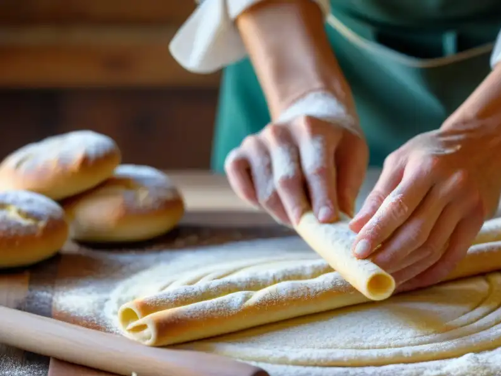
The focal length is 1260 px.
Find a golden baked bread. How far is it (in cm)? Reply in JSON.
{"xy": [126, 208], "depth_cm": 132.9}
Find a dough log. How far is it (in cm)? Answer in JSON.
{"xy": [286, 294], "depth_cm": 111.4}
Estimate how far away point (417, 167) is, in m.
1.155
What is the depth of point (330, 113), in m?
1.336
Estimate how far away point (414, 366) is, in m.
1.047
